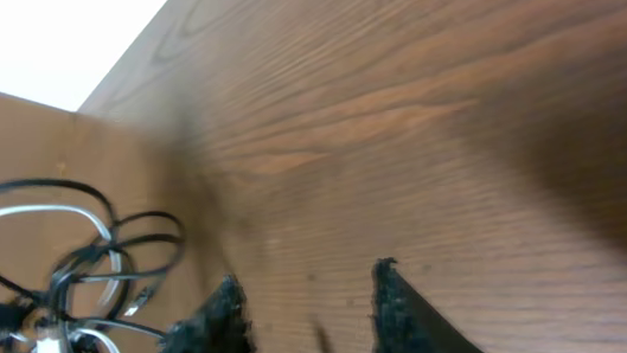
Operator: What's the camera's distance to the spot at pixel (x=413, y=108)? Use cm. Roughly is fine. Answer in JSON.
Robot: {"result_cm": 22}
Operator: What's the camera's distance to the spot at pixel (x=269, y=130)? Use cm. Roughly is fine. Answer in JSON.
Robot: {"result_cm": 32}
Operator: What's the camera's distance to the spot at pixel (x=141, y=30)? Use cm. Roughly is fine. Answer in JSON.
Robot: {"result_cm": 65}
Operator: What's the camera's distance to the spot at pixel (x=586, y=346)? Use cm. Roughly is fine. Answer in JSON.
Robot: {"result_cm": 15}
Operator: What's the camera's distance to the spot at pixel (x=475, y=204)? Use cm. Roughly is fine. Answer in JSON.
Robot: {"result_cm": 19}
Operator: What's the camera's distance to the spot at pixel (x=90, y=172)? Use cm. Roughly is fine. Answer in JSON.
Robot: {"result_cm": 70}
